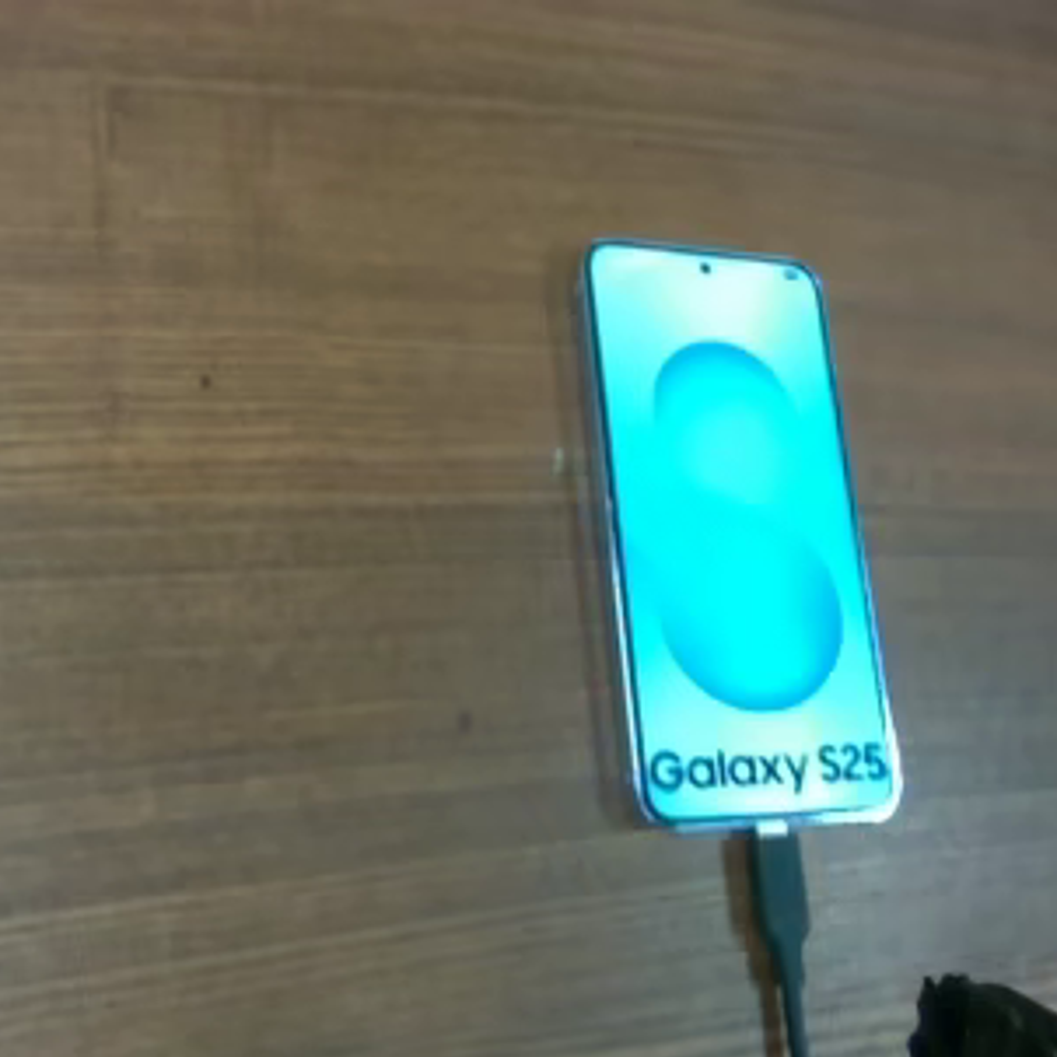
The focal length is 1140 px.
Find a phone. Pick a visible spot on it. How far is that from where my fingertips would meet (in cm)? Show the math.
Where the fingertips would meet: pixel (399, 1035), depth ≈ 9.5 cm
Phone: pixel (764, 747), depth ≈ 26.6 cm
Ahead = object depth - fingertip depth = 26.6 - 9.5 = 17.1 cm
Right of the fingertips ≈ 8.4 cm
Down from the fingertips ≈ -0.7 cm
Straight-line distance = sqrt(ahead^2 + right^2 + down^2) = sqrt(17.1^2 + 8.4^2 + (-0.7)^2) = 19.1 cm
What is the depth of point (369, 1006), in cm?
23.3
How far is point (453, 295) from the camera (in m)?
0.278
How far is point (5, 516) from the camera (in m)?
0.233
